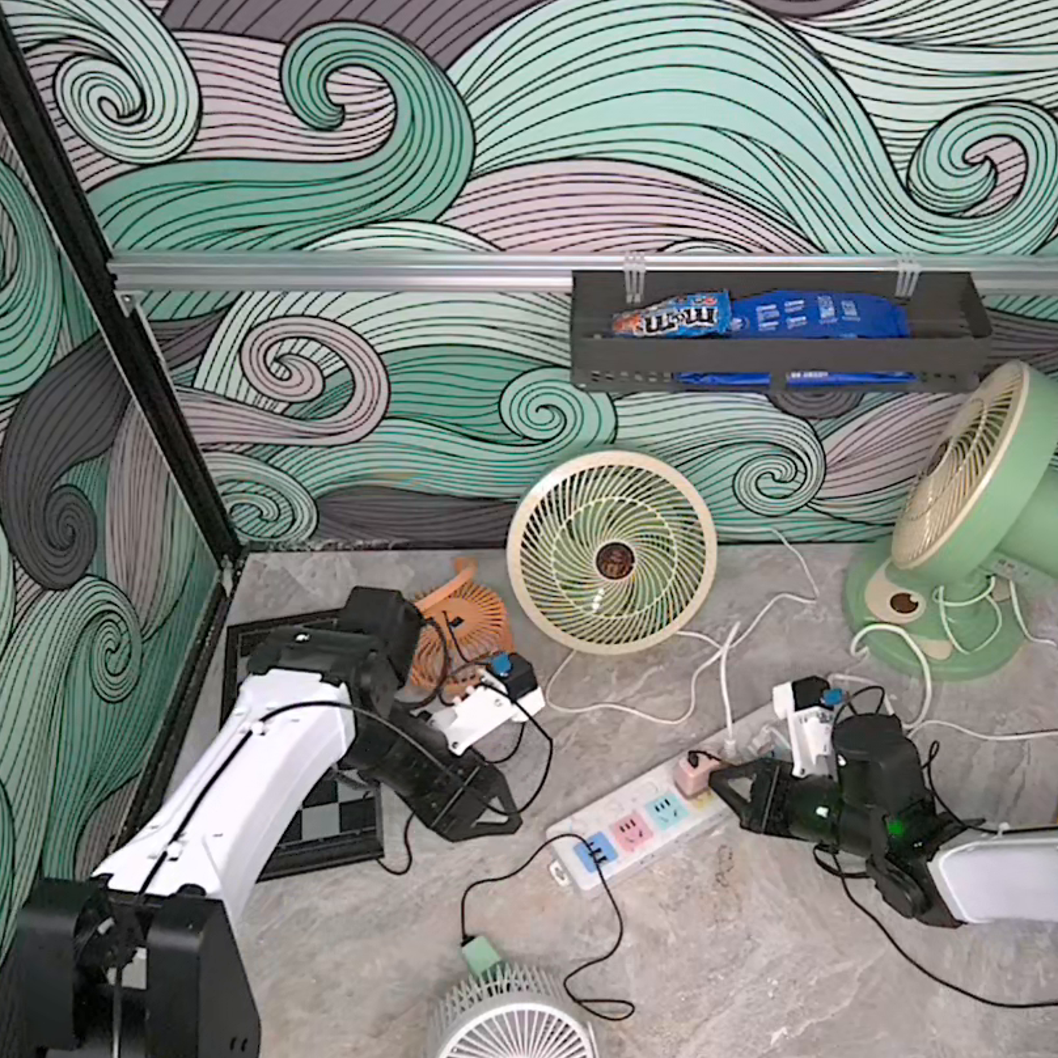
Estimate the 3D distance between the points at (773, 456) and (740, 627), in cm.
22.1
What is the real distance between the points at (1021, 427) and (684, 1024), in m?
0.623
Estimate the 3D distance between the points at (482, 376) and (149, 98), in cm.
39.8
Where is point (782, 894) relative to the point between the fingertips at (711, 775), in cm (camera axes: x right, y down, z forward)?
7.0, 11.8, 0.8
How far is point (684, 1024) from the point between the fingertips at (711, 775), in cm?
22.5
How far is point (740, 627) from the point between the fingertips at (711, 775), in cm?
26.5
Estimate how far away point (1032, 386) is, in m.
0.912
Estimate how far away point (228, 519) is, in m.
1.235
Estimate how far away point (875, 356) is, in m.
0.911
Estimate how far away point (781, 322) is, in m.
0.937
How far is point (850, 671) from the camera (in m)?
1.107
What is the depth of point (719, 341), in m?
0.941
